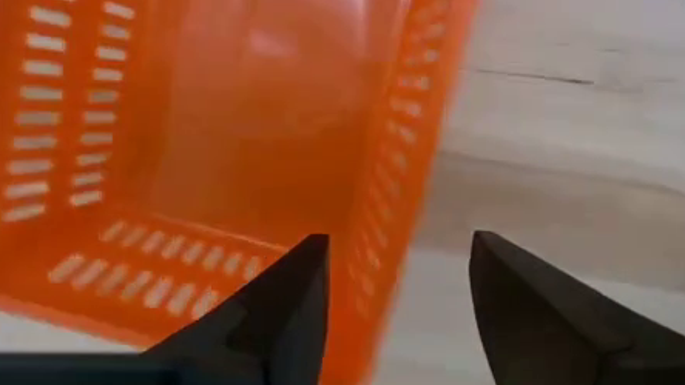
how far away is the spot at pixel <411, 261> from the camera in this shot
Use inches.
About 7.3 in.
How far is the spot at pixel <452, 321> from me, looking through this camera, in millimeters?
Close to 189 mm.
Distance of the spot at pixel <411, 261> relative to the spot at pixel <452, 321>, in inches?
My estimate is 1.1 in.
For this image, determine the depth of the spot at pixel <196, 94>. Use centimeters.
I'd say 17.9 cm.
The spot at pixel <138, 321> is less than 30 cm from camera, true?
yes
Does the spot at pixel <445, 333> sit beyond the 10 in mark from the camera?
no
